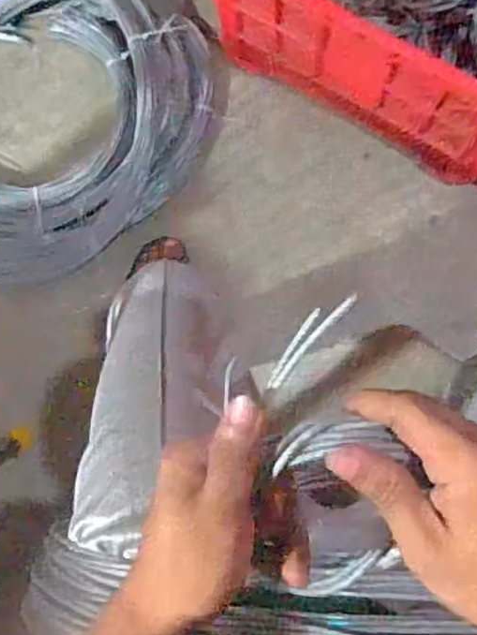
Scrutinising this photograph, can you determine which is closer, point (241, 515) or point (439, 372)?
point (241, 515)

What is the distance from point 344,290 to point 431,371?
208 millimetres

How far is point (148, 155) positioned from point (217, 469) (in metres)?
0.926

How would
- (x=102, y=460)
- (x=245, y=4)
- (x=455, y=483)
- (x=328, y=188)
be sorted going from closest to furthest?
(x=455, y=483)
(x=102, y=460)
(x=245, y=4)
(x=328, y=188)

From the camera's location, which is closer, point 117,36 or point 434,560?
point 434,560

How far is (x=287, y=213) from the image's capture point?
1178 millimetres

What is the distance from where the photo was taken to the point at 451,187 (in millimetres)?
1130

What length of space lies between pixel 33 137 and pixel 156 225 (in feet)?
0.929

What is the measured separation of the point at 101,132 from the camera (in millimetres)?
1217

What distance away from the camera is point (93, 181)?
1.145m

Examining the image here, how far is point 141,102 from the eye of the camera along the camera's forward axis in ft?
3.706

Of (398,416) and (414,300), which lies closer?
(398,416)

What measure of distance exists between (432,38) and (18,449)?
100.7 cm

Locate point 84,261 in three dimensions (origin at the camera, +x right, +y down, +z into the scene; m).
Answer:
(-0.268, -0.096, 1.159)

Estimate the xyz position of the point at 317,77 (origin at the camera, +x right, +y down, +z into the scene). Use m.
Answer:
(0.121, -0.376, 1.073)

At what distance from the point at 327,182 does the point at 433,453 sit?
897 millimetres

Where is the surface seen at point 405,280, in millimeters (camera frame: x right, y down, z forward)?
(282, -62, 1171)

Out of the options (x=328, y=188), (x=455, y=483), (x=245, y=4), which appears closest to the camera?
(x=455, y=483)

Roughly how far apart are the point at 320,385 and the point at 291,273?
0.204 metres

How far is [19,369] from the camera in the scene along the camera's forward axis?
1.175m

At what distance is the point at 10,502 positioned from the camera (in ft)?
3.832

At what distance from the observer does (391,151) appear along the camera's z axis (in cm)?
112.4

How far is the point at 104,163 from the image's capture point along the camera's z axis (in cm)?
114.4
